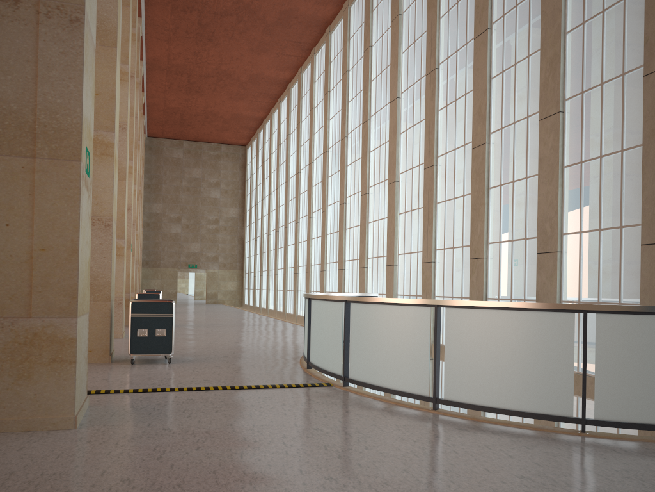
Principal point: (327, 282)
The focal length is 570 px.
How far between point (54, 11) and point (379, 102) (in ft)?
65.6

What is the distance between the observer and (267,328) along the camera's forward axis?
2602cm

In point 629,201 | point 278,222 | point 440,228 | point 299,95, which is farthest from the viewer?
point 278,222

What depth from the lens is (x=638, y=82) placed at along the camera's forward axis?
12.0 m

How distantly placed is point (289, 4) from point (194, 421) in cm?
2861

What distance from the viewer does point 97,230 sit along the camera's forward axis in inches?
539

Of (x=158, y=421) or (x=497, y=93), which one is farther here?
(x=497, y=93)

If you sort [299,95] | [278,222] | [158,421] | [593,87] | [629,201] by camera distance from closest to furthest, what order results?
1. [158,421]
2. [629,201]
3. [593,87]
4. [299,95]
5. [278,222]

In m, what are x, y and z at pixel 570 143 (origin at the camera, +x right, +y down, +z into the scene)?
(6.00, -3.44, 13.99)

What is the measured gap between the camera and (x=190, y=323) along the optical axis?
28936 mm

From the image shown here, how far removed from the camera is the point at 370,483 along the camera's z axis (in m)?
5.56

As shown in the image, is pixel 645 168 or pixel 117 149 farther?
pixel 117 149

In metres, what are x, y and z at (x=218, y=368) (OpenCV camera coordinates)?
(-2.55, 1.98, 13.25)

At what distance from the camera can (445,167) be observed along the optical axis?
19875 mm

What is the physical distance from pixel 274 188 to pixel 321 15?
17971 mm

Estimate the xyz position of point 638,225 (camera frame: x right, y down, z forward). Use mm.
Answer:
(6557, -1207, 11927)

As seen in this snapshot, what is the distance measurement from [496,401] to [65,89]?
7361mm

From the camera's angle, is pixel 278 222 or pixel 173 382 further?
pixel 278 222

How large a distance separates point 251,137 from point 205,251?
1297 centimetres

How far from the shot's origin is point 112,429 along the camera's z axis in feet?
24.4

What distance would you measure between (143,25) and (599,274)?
30684 millimetres

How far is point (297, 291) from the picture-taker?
3931 centimetres

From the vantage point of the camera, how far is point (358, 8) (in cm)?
2887
